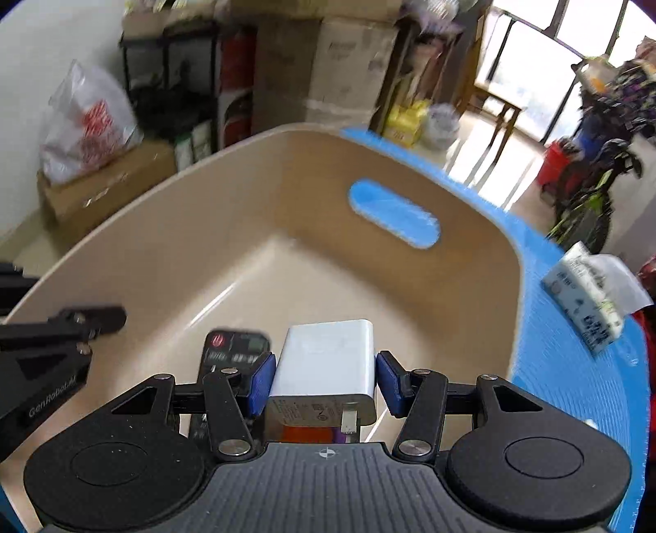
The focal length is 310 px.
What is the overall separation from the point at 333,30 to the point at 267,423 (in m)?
0.852

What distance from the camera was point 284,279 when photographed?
0.272 m

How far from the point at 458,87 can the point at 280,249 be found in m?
1.987

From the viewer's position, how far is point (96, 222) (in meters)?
0.645

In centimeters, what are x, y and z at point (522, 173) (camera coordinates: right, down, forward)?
(132.6, -78.0, 167.4)

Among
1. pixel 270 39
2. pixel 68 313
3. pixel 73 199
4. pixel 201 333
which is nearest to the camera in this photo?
pixel 68 313

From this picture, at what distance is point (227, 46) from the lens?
668mm

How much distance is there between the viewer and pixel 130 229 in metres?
0.143

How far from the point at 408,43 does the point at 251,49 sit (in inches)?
22.39

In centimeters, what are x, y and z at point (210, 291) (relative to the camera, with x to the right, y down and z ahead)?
(-9.7, 0.2, 24.1)

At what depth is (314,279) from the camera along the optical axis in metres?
0.277

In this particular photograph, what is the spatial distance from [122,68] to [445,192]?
3.670 feet

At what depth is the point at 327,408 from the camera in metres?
0.109

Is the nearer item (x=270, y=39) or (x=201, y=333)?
(x=201, y=333)

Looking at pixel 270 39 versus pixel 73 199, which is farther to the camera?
pixel 270 39

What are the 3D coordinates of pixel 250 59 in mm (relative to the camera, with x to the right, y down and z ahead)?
(-246, -724, 750)

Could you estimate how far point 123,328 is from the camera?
172mm

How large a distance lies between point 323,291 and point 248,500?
0.232 metres

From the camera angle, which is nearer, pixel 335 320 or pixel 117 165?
pixel 335 320

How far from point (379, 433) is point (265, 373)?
132mm

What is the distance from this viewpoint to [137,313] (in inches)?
7.03

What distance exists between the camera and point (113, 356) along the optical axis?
0.566ft

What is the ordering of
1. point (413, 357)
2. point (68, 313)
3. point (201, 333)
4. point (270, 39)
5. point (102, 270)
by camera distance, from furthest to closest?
1. point (270, 39)
2. point (413, 357)
3. point (201, 333)
4. point (102, 270)
5. point (68, 313)
